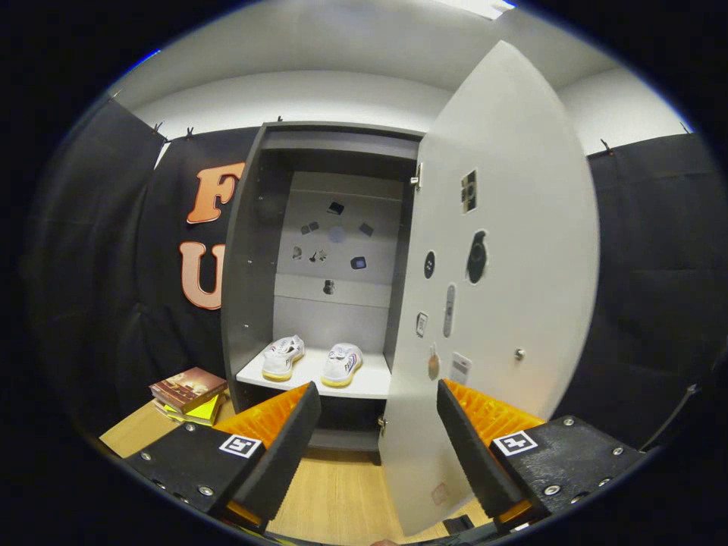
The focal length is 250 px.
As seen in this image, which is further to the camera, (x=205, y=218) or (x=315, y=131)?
(x=205, y=218)

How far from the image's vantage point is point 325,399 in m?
0.633

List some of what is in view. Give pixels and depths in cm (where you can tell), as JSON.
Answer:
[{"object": "small knob", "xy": [518, 354]}, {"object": "shoe cabinet", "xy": [254, 257], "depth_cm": 53.7}, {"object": "wooden floor", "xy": [336, 494]}, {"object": "white shelf", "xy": [374, 383], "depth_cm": 51.2}, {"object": "cabinet door", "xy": [503, 250]}]

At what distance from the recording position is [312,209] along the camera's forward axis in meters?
0.714

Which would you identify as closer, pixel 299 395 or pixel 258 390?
pixel 299 395

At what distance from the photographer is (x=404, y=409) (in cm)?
35.0

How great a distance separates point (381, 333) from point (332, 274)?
25.0 centimetres

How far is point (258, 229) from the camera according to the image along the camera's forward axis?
0.538 meters

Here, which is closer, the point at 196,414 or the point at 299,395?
the point at 299,395

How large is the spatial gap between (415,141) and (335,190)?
1.083ft

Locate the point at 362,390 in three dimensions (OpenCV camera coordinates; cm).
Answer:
(-0.6, 28.6, 47.3)

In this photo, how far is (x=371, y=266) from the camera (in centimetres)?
72.5

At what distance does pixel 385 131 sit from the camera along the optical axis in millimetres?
427

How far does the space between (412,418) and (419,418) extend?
0.037 meters

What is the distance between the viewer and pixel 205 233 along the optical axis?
82.0 centimetres

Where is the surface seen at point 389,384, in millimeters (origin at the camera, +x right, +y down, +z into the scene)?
(54, 289, 507)

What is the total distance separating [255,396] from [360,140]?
0.741 m

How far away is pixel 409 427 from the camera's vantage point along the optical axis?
12.26 inches
